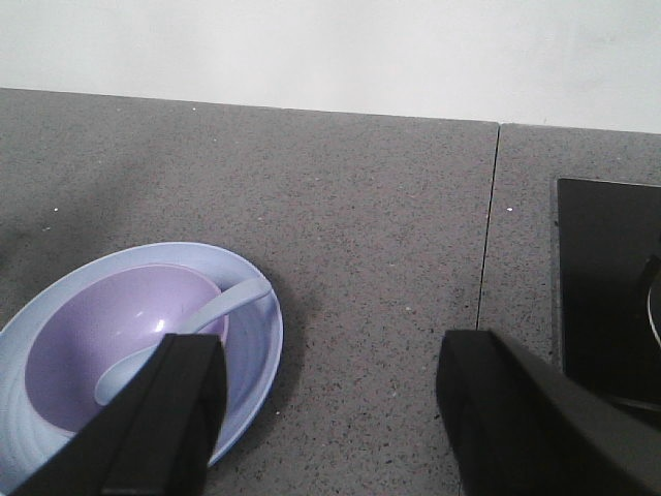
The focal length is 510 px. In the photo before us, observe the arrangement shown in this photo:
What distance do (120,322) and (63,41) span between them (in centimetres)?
50.6

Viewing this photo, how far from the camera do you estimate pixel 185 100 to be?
72.0cm

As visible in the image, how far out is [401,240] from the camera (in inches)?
18.61

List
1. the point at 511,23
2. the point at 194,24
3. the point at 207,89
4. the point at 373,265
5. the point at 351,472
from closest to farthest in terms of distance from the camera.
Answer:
the point at 351,472
the point at 373,265
the point at 511,23
the point at 194,24
the point at 207,89

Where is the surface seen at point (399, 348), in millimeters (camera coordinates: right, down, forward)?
(52, 88, 388)

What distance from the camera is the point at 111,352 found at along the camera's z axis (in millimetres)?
391

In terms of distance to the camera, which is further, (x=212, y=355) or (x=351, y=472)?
(x=351, y=472)

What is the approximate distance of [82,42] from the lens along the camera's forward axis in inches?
27.76

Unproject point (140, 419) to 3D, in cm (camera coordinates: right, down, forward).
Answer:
(-3.1, 3.0, 8.4)

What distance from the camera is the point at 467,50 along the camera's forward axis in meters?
0.558

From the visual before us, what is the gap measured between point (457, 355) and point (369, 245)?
1.215 ft

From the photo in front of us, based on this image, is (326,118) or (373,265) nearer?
(373,265)

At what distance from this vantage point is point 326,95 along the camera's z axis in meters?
0.648

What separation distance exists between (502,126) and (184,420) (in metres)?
0.582

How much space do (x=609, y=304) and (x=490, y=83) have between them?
290mm

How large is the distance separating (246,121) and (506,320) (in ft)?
1.376

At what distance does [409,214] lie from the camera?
499 millimetres

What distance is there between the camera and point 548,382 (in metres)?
0.089

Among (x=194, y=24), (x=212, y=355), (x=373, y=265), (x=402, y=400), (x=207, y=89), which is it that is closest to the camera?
(x=212, y=355)

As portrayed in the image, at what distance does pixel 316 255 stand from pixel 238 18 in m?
0.329

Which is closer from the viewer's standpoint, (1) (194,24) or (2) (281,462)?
(2) (281,462)

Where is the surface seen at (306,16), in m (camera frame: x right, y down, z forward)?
(-0.028, -0.249, 0.587)

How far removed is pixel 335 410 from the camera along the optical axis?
356 mm
